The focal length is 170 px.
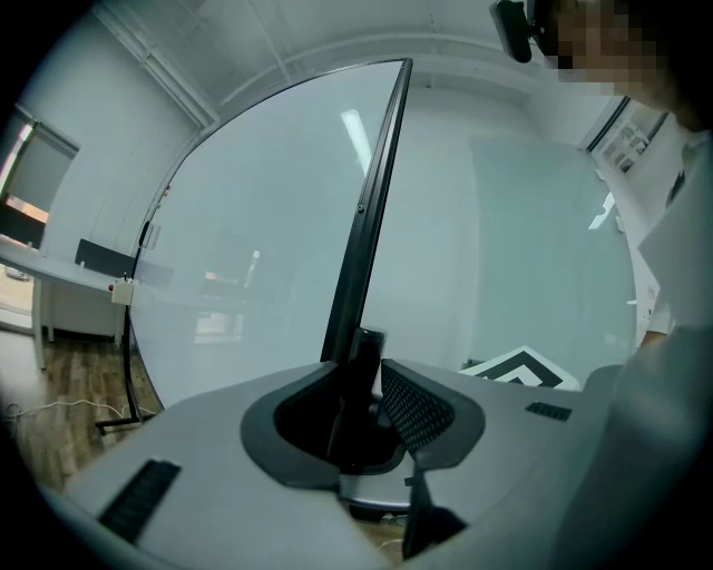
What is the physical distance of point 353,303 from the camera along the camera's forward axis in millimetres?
113

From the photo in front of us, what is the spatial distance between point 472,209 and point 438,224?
189mm

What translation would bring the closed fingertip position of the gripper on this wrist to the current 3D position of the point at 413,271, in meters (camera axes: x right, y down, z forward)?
(0.229, -0.102, 0.579)

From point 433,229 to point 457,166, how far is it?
421mm

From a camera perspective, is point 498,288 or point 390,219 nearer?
point 498,288

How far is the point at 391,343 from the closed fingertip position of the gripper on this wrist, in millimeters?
601

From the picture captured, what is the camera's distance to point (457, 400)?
0.05 metres

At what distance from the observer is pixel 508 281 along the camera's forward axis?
1.830ft

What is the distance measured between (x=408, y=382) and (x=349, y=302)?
61 millimetres

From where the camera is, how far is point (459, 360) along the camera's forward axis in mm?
571

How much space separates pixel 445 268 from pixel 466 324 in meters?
0.24

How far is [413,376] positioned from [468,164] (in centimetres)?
107.0

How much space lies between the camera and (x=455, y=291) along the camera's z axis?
0.63 m

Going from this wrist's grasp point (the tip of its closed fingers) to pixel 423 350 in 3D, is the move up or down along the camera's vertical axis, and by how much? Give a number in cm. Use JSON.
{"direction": "down", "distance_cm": 21.9}

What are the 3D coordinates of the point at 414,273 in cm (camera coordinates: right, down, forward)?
(24.1, -3.9, 68.6)

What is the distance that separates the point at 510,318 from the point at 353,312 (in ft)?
2.48

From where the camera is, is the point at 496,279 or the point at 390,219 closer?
the point at 496,279

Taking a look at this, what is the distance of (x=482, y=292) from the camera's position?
0.59 m

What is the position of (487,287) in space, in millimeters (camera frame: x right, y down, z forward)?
(528, 22, 586)

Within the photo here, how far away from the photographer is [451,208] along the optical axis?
2.240 ft

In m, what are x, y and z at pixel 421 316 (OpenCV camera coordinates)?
(0.258, 0.139, 0.649)

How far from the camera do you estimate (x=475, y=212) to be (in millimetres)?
647

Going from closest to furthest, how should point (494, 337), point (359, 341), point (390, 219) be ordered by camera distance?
point (359, 341) < point (494, 337) < point (390, 219)

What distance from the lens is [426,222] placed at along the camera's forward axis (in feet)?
2.32

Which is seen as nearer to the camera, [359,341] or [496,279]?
[359,341]

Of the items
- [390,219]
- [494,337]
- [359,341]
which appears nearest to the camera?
[359,341]
